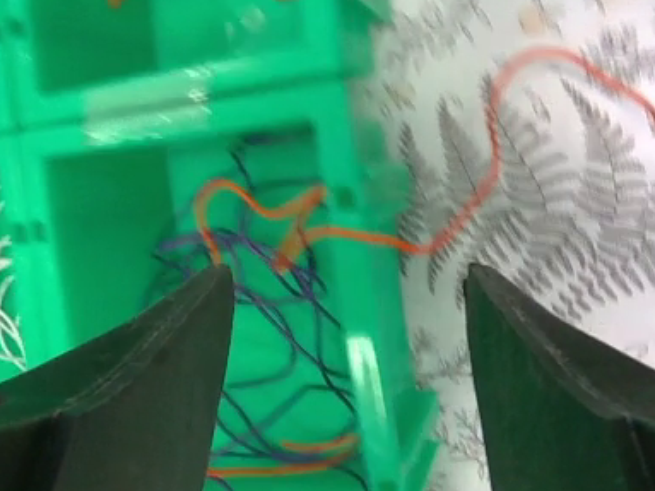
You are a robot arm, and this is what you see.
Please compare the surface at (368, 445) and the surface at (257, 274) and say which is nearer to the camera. The surface at (368, 445).
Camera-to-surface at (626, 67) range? 9.4 inches.
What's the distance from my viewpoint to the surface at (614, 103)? 9.5 inches.
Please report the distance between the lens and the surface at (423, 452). 9.0 inches.
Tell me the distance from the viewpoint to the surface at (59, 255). 9.2 inches.
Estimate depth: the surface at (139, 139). 8.5 inches.
